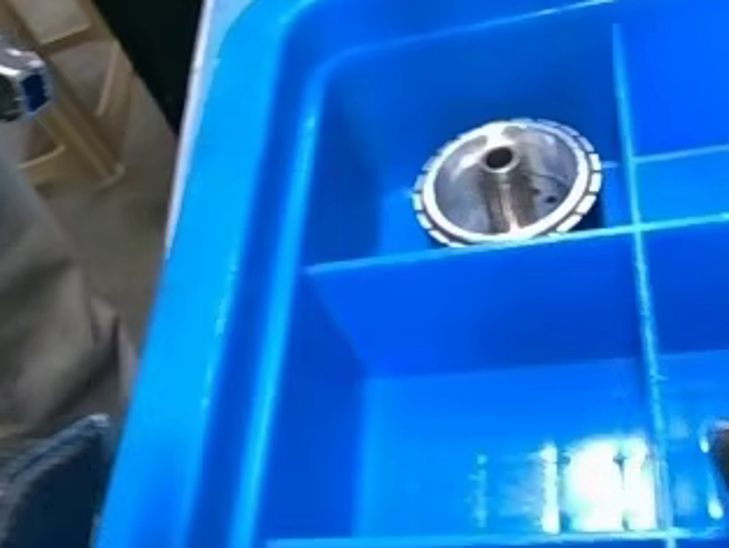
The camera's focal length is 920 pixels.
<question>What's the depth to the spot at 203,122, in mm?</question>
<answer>Looking through the camera, the spot at 203,122 is about 166 mm away.</answer>
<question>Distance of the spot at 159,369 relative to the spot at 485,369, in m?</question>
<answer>The estimated distance from the spot at 159,369 to the spot at 485,369 is 0.071 m.</answer>
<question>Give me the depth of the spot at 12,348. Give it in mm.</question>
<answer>Relative to the camera, the spot at 12,348 sits at a depth of 659 mm.</answer>
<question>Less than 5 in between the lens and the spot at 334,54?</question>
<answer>No.</answer>
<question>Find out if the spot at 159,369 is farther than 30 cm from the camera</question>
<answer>No.</answer>
